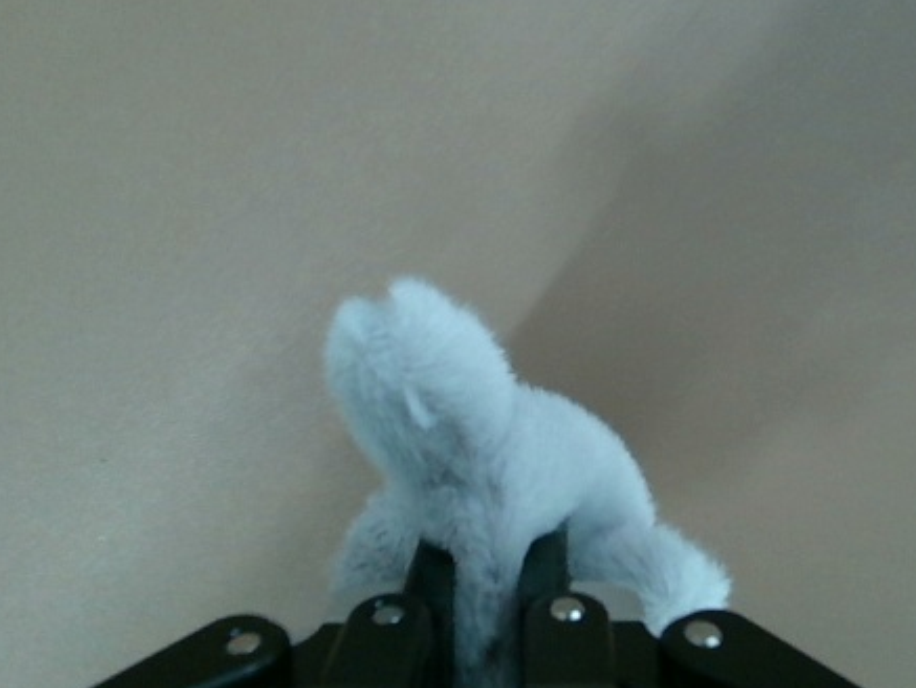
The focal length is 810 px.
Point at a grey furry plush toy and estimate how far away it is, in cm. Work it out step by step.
Position in the image: (487, 458)
Opposite edges: (335, 589), (591, 415)
Span in pixels = √((591 − 335)² + (589 − 415)²) = 310 px
True span ≈ 5.6 cm
Distance from the camera = focal length × true span ÷ span in pixels = 810 × 5.6 ÷ 310 = 14.6 cm
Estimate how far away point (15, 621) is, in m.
0.258
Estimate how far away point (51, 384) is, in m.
0.245
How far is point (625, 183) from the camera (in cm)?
23.7
